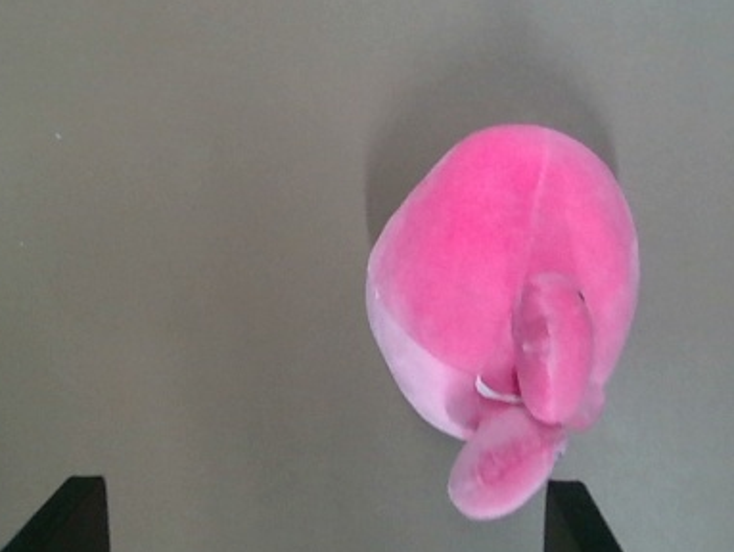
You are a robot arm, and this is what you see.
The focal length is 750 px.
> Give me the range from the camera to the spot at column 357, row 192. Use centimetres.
50 centimetres.
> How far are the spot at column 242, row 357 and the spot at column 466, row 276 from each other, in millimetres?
244 millimetres.
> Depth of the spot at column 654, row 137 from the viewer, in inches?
18 inches.
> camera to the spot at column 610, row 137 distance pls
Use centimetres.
45 centimetres.
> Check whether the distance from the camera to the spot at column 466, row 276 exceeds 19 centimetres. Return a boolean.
True
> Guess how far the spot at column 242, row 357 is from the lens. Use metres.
0.55 metres.
